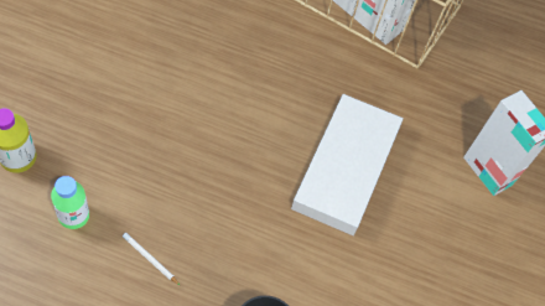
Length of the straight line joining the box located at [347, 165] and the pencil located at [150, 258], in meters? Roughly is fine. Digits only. 0.3
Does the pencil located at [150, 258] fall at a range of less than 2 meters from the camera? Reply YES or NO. YES
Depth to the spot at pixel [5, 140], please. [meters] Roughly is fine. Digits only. 1.2
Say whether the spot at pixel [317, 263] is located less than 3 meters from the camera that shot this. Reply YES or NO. YES
